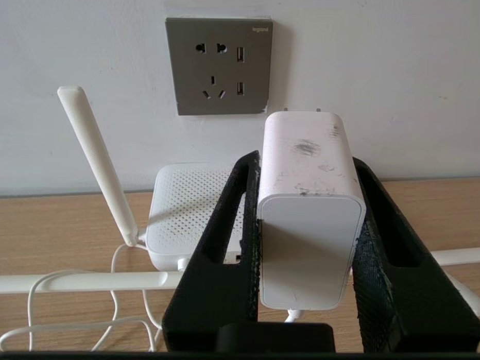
How far should the jaws open to grab the adapter located at <308, 215> (inches)?
Something like 1.2 inches.

Please compare the wall socket located at <220, 66> and the adapter located at <308, 215> and say which is nearer to the camera.
The adapter, I think.

Estimate the real-world distance between the adapter located at <308, 215> and the wall socket located at <220, 66>. (in inches)
Approximately 9.0 inches.

How long is it, the adapter located at <308, 215> (inches)?
I'd say 2.9 inches.

